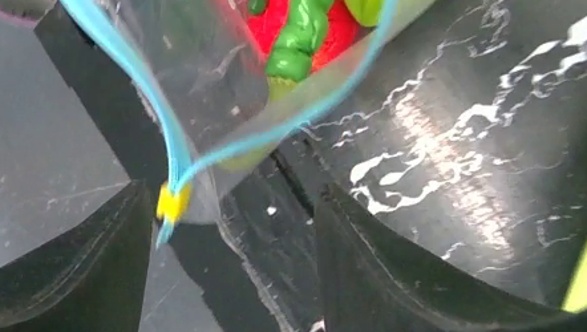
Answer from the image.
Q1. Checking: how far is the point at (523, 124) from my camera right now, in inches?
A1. 13.8 inches

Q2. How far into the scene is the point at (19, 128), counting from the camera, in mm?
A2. 511 millimetres

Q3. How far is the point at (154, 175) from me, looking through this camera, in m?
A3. 0.461 metres

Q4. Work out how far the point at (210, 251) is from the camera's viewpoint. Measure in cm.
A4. 45.5 centimetres

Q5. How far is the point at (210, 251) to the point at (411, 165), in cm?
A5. 17.2 centimetres

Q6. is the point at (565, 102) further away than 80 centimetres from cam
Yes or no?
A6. no

